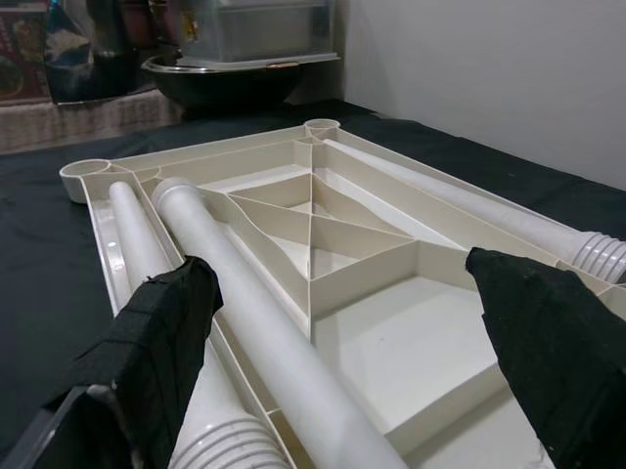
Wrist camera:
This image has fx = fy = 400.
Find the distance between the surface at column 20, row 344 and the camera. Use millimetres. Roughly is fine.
The surface at column 20, row 344 has a depth from the camera of 271 millimetres.
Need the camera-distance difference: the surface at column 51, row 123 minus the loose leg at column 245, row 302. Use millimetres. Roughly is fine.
Measured from the camera, the surface at column 51, row 123 sits behind the loose leg at column 245, row 302 by 676 millimetres.
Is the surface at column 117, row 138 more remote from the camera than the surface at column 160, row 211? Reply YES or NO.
YES
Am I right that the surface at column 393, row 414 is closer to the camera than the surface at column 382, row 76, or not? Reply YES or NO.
YES
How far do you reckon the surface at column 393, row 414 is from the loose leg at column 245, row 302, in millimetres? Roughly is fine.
Taking depth into account, the surface at column 393, row 414 and the loose leg at column 245, row 302 are 103 millimetres apart.
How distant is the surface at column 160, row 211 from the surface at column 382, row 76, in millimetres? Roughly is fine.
The surface at column 382, row 76 and the surface at column 160, row 211 sit about 558 millimetres from each other.
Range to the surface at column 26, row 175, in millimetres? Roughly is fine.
In camera coordinates, the surface at column 26, row 175 has a depth of 533 millimetres.
